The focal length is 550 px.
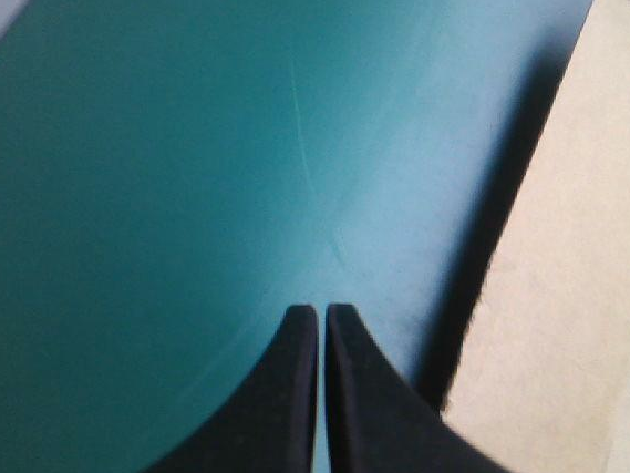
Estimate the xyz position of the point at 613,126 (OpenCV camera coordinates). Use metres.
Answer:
(0.162, -0.060, 0.294)

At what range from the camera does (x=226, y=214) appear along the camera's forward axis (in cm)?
26.2

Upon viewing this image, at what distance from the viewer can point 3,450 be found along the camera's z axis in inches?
9.31

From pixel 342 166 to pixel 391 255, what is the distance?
50 mm

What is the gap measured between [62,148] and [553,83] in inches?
9.96

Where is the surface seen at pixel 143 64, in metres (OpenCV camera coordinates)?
(-0.084, -0.084, 0.266)

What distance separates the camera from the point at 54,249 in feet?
0.820

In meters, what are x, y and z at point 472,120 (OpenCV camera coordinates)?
(0.083, -0.061, 0.284)

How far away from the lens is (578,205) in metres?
0.286

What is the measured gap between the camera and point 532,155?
0.899ft

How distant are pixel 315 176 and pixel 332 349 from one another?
178 millimetres

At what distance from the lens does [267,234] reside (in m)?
0.264

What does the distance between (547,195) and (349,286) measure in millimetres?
115

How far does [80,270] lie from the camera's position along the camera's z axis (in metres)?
0.250

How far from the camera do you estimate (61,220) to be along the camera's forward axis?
0.827ft

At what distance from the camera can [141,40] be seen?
0.268m

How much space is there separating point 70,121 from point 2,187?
0.042 metres

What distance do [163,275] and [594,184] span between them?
0.224 metres
